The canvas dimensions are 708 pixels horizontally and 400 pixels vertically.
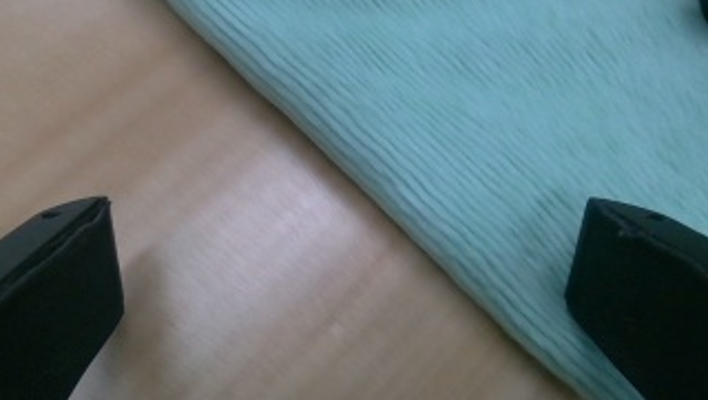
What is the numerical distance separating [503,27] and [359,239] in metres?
0.062

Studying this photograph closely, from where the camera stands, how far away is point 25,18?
0.121m

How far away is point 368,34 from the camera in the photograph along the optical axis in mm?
112

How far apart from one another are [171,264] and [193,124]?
1.39 inches

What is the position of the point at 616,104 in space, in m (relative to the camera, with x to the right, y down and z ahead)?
(0.060, -0.022, 0.116)

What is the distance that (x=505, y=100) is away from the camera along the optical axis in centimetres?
11.1

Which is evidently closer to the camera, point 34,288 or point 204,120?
point 34,288

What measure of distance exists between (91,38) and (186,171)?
0.156 feet

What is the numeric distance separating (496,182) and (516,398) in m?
0.045

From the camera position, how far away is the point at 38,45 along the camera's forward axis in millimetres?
119

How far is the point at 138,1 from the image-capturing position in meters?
0.128

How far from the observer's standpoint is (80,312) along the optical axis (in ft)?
0.226

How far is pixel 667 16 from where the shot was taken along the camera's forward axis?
13.0cm

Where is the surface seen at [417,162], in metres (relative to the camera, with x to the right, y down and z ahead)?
(0.013, -0.008, 0.100)

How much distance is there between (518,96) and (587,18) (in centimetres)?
3.3

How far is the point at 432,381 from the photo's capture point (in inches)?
3.89

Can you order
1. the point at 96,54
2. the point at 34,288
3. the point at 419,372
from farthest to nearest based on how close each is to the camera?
the point at 96,54, the point at 419,372, the point at 34,288

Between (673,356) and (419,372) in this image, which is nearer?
(673,356)

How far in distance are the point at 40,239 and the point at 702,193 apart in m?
0.128

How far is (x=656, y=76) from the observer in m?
0.119

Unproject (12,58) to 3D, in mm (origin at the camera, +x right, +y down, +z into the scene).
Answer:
(-87, -36, 116)

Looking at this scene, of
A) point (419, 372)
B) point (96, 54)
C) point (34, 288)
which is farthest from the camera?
point (96, 54)
